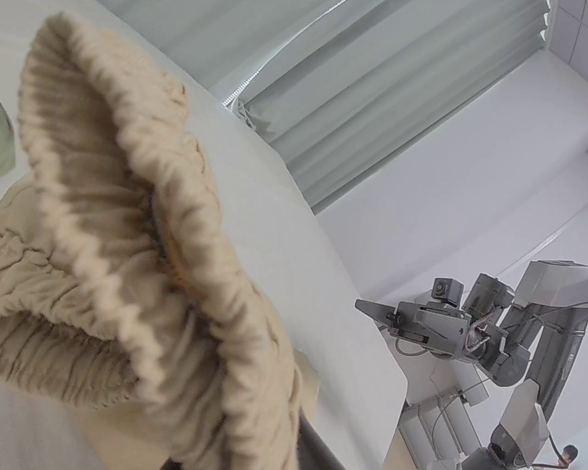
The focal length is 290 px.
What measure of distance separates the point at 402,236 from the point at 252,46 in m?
1.685

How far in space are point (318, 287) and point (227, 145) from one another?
504 mm

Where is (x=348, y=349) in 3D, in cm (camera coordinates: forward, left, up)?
(67.4, -13.9, -27.9)

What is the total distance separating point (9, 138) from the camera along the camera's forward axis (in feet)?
0.535

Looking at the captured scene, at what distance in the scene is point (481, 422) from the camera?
1991 millimetres

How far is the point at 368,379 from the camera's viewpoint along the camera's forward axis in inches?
27.21

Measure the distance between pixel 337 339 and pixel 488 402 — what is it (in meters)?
2.409

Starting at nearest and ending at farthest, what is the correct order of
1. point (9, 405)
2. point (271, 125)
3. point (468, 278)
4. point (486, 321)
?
1. point (9, 405)
2. point (486, 321)
3. point (271, 125)
4. point (468, 278)

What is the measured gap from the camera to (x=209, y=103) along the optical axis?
3.411 ft

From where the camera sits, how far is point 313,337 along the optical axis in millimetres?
533

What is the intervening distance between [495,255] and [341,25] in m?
2.319

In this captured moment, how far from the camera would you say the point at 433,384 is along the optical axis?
240.9cm

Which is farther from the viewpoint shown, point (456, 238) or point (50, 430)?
point (456, 238)

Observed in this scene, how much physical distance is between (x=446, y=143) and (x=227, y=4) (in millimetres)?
1906

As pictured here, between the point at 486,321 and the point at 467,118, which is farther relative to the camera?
the point at 467,118

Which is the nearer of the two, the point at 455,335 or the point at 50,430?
the point at 50,430

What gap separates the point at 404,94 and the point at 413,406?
8.432ft

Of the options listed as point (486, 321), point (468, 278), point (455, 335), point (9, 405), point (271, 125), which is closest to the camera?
point (9, 405)

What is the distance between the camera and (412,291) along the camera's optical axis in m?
2.540

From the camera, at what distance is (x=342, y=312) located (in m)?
0.814

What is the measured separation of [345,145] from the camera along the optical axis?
196.5cm

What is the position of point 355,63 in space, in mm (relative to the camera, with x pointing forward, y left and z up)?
(1411, -349, 910)

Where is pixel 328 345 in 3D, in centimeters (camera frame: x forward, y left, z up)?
(57.8, -7.7, -22.9)
